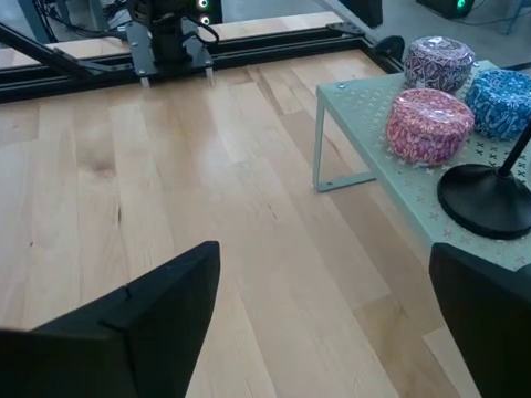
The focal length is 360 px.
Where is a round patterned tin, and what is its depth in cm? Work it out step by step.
Pixel: (431, 119)
Endpoints: (390, 116), (464, 138)
Span in pixels = √((464 − 390)² + (138 − 116)²) = 77 px
Physical span ≈ 5.5 cm
Depth = focal length × physical span / span in pixels = 360 × 5.5 / 77 = 25.7 cm
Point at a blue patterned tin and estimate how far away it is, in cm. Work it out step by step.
Pixel: (505, 95)
Endpoints: (485, 135), (516, 72)
Span in pixels = √((516 − 485)² + (135 − 72)²) = 70 px
Physical span ≈ 6.2 cm
Depth = focal length × physical span / span in pixels = 360 × 6.2 / 70 = 31.9 cm
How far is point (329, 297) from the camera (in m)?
0.352
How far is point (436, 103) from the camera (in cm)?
27.3
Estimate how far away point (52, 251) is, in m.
0.370
